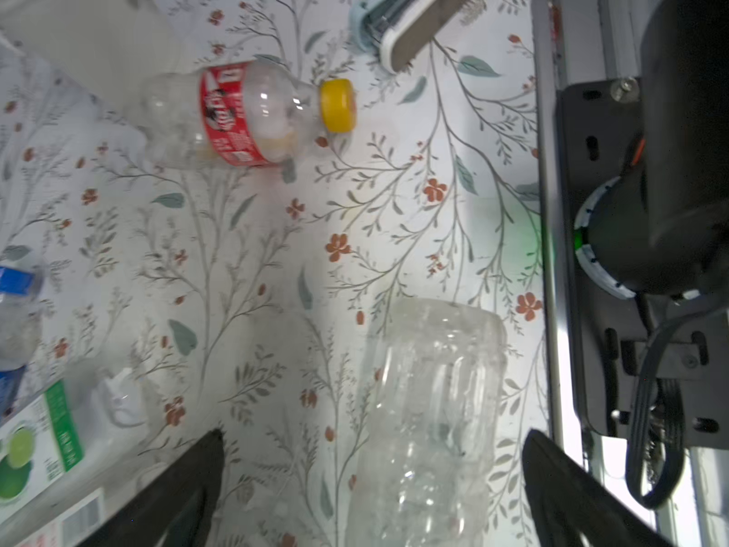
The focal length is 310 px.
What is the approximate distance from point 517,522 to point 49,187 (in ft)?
1.51

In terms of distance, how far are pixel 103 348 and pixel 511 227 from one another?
1.053ft

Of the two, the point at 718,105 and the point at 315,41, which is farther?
the point at 315,41

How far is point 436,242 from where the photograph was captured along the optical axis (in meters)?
0.20

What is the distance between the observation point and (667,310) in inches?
6.21

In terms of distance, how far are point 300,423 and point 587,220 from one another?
21.1 centimetres

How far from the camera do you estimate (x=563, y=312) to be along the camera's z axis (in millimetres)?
178

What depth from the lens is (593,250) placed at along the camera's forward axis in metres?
0.17

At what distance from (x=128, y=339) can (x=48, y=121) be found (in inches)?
9.89

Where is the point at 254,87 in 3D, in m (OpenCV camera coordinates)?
(-0.068, -0.108, 0.192)

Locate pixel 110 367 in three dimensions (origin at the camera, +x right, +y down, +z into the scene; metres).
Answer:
(-0.200, 0.069, 0.246)

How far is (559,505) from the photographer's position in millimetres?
75

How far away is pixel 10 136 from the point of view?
333 mm

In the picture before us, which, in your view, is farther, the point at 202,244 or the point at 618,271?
the point at 202,244

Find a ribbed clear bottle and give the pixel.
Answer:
(431,402)

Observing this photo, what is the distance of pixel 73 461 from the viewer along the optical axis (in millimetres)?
189

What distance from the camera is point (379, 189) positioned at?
0.728ft

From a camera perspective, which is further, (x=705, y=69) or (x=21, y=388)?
(x=21, y=388)
